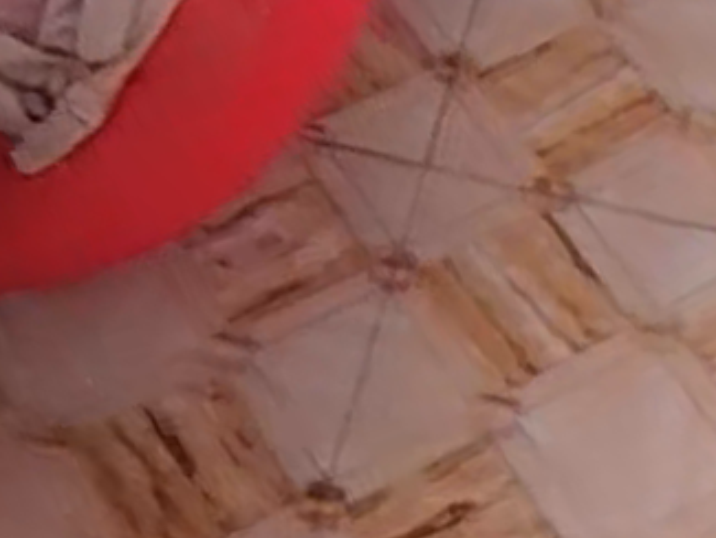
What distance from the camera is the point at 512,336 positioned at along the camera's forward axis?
0.865m

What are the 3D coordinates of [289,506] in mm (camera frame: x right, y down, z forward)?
(-35, 121, 815)

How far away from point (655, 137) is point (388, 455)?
0.864ft

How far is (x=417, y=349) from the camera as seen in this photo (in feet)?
2.831

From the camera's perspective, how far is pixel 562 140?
0.945m

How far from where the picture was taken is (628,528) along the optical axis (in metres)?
0.804

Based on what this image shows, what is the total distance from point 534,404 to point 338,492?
0.115 metres

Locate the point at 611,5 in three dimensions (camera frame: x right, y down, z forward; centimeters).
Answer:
(15.6, -16.2, 99.5)

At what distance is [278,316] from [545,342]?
147 millimetres

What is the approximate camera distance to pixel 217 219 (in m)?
0.889

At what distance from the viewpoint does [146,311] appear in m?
0.869

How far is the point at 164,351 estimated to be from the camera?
2.827 ft

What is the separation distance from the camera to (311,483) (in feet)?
2.688

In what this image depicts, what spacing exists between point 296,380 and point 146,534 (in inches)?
4.46

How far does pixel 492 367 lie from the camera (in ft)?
2.807

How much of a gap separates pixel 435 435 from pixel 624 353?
115 millimetres

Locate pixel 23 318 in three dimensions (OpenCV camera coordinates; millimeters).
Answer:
(-181, 27, 870)
